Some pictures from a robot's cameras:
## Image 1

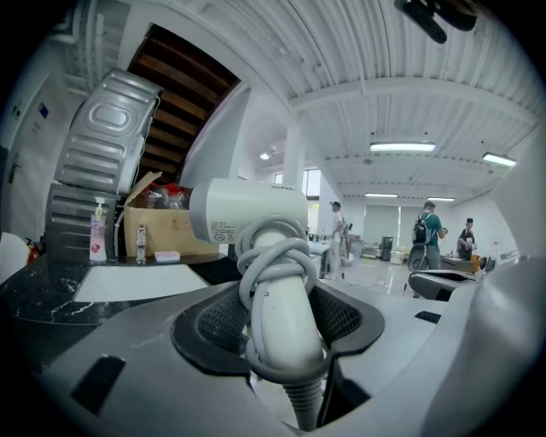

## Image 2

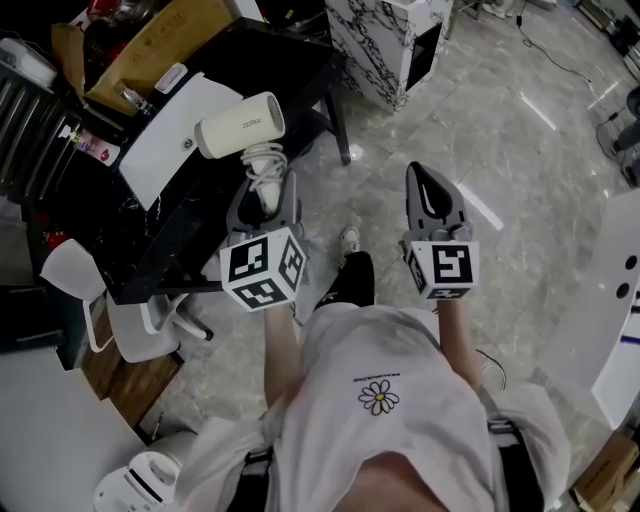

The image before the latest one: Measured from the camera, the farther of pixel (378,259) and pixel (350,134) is pixel (378,259).
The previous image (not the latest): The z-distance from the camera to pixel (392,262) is 3.8 m.
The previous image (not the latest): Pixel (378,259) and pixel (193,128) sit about 6.5 m from each other.
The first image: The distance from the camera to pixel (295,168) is 1.7 m.
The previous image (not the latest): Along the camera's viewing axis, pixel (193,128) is 1.5 m out.
